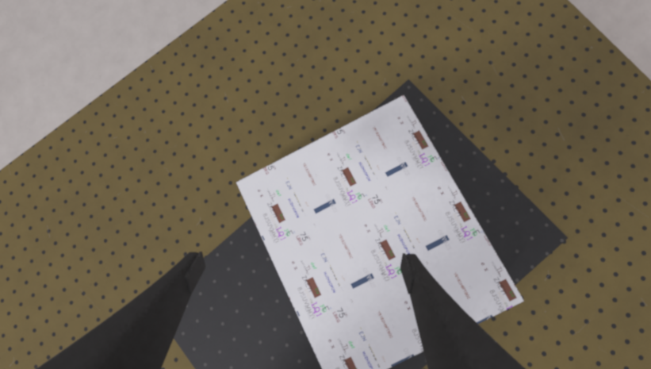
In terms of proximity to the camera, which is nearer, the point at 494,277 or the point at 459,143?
the point at 494,277

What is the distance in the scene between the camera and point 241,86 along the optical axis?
0.303 meters

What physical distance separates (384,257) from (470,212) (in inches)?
3.03

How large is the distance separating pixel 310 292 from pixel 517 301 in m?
0.159

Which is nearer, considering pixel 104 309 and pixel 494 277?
pixel 494 277

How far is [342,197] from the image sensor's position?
0.232 meters

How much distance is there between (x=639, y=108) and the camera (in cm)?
26.2

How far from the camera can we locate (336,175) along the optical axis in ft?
0.769

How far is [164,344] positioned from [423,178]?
0.646 ft

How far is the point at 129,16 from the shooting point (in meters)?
1.152

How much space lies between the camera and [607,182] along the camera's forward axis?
10.12 inches

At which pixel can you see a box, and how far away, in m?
(361,234), 0.227 m

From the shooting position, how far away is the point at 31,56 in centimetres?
117.2

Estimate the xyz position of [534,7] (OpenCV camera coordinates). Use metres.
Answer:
(0.215, -0.180, 0.284)

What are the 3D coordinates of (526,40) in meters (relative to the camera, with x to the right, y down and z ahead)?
(0.203, -0.145, 0.280)

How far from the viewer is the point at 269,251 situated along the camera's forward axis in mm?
232

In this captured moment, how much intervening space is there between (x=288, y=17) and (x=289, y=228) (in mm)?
232
